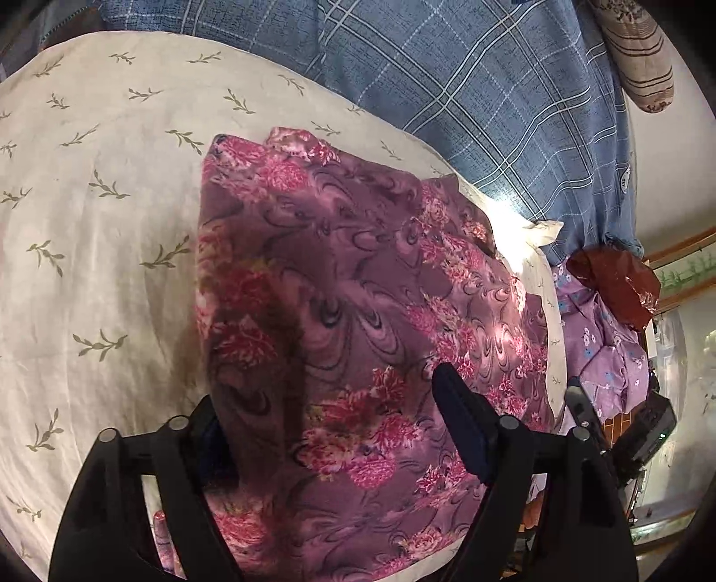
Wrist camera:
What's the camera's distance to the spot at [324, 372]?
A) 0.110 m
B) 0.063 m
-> A
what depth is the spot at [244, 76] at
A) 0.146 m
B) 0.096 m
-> A
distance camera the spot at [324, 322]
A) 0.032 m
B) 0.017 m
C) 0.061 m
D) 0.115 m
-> D
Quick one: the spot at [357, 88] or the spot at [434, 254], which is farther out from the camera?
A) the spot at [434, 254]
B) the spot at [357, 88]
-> B
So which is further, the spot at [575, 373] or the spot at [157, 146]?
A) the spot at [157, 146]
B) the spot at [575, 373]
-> B
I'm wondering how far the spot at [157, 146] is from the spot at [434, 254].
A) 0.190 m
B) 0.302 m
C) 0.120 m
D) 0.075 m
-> A
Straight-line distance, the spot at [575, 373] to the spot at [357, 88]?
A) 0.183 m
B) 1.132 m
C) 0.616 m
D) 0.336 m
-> C
